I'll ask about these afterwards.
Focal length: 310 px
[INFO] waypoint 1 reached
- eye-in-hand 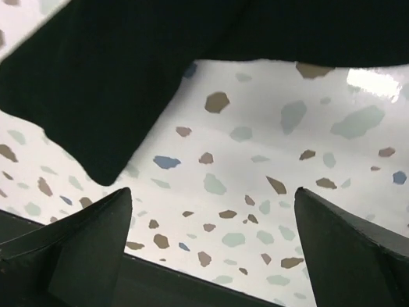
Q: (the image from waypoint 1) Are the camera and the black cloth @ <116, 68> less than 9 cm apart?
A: no
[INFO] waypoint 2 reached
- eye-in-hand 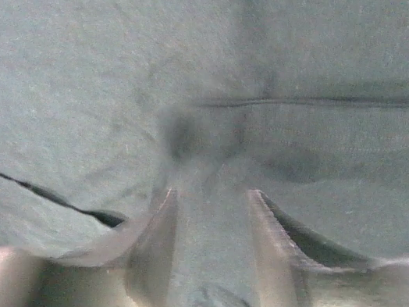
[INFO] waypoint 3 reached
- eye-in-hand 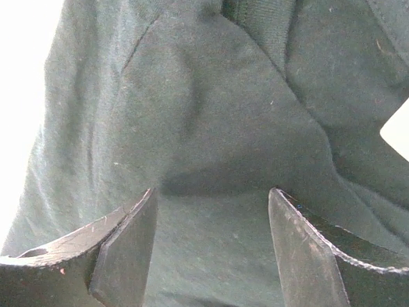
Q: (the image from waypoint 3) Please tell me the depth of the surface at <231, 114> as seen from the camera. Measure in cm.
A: I'd estimate 14.0 cm.
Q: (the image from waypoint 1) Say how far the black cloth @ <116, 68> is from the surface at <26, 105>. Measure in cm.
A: Close to 8.2 cm.
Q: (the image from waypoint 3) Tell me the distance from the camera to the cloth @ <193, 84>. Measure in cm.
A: Around 14.1 cm.
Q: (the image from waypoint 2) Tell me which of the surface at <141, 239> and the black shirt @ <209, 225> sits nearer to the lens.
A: The surface at <141, 239> sits closer.
